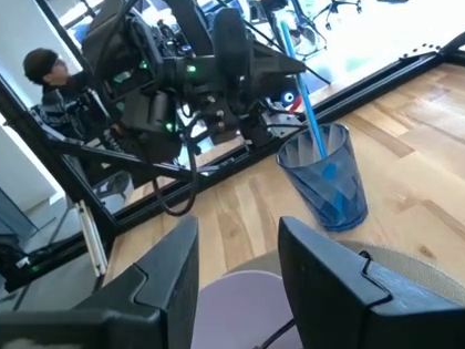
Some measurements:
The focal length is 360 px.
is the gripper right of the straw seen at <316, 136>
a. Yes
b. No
b.
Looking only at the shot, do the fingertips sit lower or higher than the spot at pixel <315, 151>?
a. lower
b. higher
a.
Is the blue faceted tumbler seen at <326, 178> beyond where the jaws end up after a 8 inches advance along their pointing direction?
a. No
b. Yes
b.
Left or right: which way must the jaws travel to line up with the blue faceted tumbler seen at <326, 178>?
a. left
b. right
b.
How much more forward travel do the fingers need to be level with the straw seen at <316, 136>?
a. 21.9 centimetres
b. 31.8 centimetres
b.
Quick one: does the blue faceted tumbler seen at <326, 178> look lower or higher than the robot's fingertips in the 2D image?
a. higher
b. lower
a.
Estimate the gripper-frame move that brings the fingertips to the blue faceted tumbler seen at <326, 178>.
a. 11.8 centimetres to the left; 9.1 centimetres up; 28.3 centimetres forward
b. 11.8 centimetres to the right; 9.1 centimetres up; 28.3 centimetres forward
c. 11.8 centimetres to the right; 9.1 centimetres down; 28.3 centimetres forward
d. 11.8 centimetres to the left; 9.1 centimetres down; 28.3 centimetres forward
c.
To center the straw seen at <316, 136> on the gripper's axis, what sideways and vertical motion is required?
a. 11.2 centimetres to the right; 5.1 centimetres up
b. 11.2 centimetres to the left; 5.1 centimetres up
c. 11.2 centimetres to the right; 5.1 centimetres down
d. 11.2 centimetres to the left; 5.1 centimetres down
c.
